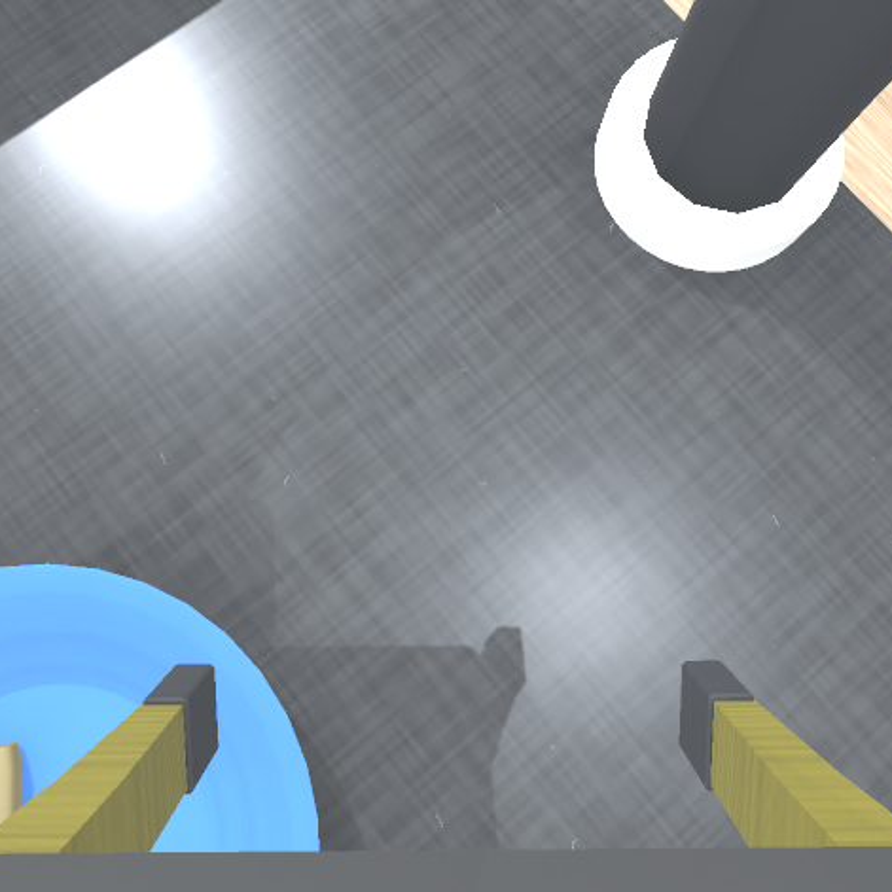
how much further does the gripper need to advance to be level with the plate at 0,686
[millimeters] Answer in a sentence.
The approach-axis offset between the TCP and the plate at 0,686 is 91 mm.
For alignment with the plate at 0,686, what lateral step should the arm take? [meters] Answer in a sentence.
To line the gripper up with the plate at 0,686, it needs to move 0.147 m to the left.
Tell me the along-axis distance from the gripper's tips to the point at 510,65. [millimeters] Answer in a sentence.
In the gripper's forward direction, the gap from the tips to the point at 510,65 measures 173 mm.
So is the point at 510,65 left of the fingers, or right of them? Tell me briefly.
Measured against the claw, the point at 510,65 lies right.
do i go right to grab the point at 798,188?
Yes
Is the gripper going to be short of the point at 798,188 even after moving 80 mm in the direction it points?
Yes
